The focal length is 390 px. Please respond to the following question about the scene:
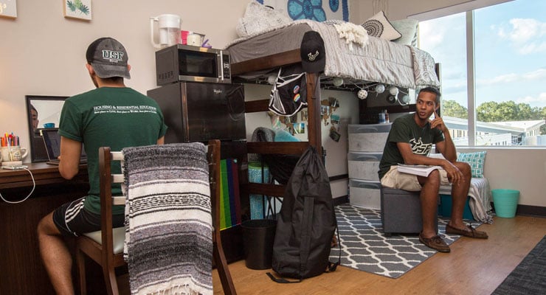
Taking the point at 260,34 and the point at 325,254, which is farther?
the point at 260,34

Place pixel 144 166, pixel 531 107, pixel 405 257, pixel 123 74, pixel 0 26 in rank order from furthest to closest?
pixel 531 107, pixel 405 257, pixel 0 26, pixel 123 74, pixel 144 166

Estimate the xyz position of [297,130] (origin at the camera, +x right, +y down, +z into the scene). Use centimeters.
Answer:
(26, -18, 405)

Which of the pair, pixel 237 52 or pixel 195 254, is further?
pixel 237 52

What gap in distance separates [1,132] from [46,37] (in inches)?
24.7

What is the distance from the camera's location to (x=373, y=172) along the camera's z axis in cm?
423

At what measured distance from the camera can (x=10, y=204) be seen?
202cm

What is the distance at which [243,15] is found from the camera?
3.48m

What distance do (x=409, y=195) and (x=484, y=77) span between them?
6.09 ft

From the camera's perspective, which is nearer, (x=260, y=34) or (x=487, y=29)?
(x=260, y=34)

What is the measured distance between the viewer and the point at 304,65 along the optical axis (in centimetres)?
259

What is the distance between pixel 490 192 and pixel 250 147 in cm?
257

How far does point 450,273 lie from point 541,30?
2802 millimetres

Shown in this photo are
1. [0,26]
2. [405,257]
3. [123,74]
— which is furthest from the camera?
[405,257]

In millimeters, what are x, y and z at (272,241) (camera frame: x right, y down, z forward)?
(-2, 625, 2582)

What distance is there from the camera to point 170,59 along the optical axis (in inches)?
99.3

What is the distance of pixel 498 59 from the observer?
13.2 ft

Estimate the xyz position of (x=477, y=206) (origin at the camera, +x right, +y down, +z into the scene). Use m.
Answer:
(1.86, 0.53, 3.54)

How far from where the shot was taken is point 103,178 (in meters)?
1.43

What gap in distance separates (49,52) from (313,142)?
1.74 m

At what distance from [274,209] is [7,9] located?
229cm

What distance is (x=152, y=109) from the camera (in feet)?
5.96

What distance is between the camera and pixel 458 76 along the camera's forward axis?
425 cm
